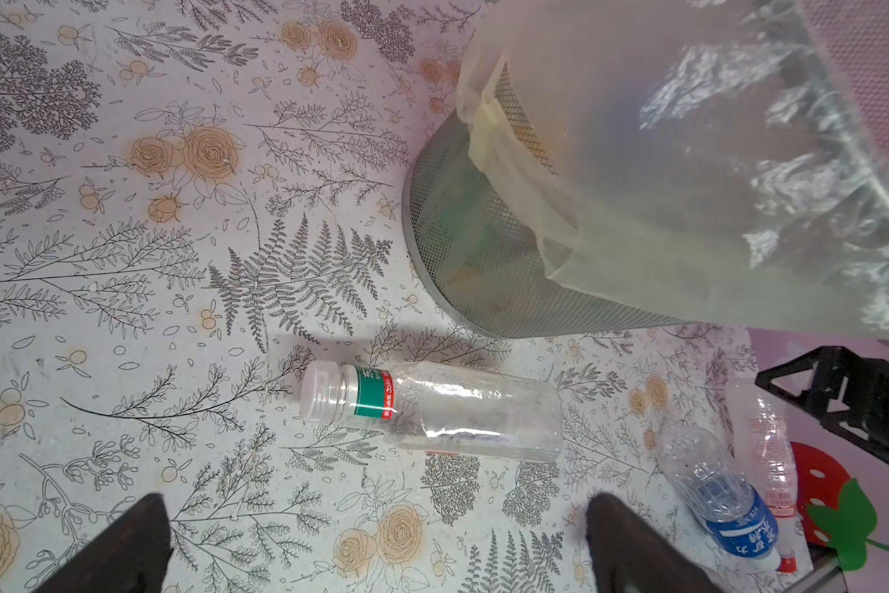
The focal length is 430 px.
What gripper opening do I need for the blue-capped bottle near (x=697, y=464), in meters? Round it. 0.06 m
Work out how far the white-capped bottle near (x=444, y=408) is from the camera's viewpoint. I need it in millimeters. 295 mm
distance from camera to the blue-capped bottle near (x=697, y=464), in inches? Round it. 17 in
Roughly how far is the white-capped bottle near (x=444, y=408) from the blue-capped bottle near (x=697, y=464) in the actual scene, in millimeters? 336 mm
